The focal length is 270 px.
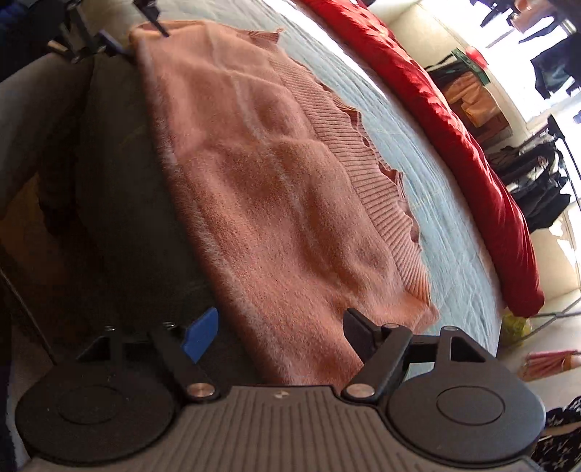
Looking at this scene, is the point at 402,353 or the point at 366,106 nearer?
the point at 402,353

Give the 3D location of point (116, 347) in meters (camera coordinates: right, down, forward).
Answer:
(-0.051, 0.030, 0.069)

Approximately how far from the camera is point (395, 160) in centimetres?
43.0

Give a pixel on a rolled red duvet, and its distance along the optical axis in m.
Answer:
(454,138), 0.570 m

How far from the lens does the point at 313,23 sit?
2.002ft

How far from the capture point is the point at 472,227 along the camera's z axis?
0.595m

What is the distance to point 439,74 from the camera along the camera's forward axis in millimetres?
1317

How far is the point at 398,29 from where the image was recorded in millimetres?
1790

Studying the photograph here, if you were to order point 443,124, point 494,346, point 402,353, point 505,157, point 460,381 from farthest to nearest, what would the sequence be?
point 505,157
point 443,124
point 494,346
point 402,353
point 460,381

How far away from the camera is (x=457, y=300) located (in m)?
0.395

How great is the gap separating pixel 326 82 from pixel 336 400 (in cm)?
50.7

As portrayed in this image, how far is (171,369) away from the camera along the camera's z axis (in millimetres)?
64

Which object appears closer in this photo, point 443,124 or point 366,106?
point 366,106

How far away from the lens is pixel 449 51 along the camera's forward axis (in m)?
1.550

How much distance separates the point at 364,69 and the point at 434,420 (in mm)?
807

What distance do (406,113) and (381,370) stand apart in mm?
767

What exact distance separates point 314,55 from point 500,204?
2.030 ft

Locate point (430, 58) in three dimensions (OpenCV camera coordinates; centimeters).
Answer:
(133.7, -171.4, 170.1)

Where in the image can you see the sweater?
(276, 189)
